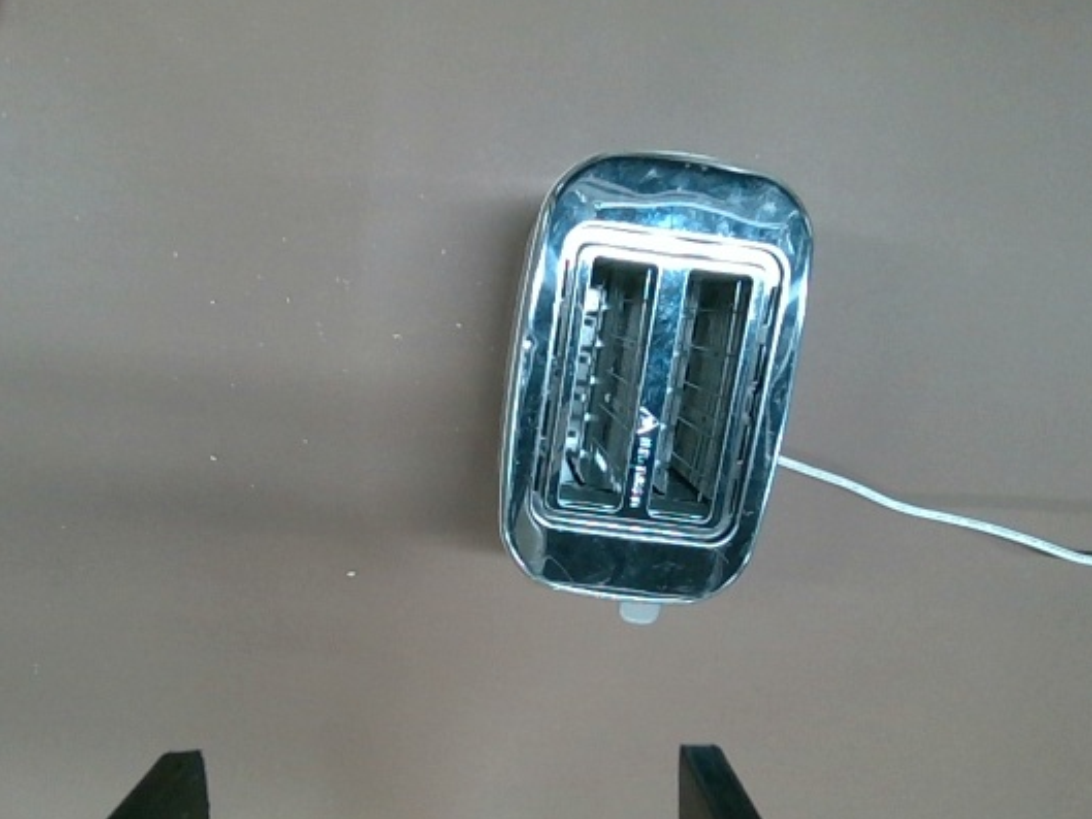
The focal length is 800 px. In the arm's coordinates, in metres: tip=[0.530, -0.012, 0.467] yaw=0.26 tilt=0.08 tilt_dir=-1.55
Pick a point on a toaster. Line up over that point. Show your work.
Toaster: at (657, 426)
Spot straight below the gripper: (488, 429)
Offset right in the image ≈ 0.099 m
Offset up in the image ≈ 0.025 m
Image right, in the arm's axes = (cos(yaw), sin(yaw)) = (cos(0.26), sin(0.26)) = (0.966, 0.257)
Image up, in the arm's axes = (-sin(yaw), cos(yaw)) = (-0.257, 0.966)
Move = offset right × image right + offset up × image up = 0.099 × (0.966, 0.257) + 0.025 × (-0.257, 0.966) = (0.089, 0.050) m
Goal = tip + move = (0.530, -0.012) + (0.089, 0.050) = (0.619, 0.038) m
Length of the move = √(0.089² + 0.050²) = 0.102 m
Lined up to begin with (within 0.02 m)? 0.102 ≥ 0.02, so no
